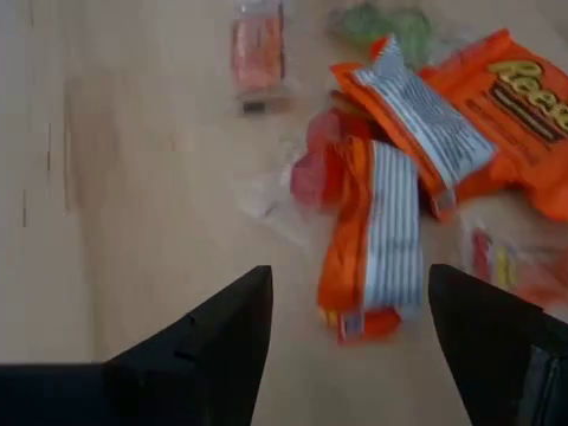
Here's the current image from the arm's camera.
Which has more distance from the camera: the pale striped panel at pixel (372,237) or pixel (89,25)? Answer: That would be pixel (89,25).
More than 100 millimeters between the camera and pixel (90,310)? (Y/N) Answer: Y
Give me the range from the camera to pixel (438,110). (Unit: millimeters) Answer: I'd estimate 142 millimeters.
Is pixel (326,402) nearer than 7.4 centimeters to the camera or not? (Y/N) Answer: N
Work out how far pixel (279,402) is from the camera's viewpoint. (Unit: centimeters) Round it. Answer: 12 centimeters, roughly.
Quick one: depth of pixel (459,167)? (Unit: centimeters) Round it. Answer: Around 13 centimeters.
